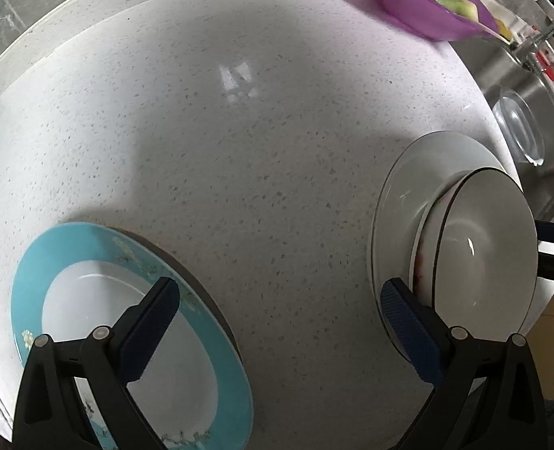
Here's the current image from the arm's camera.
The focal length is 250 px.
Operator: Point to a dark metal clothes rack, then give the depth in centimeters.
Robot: Not in this picture
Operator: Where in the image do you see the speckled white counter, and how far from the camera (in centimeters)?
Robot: (227,153), 15.0 centimetres
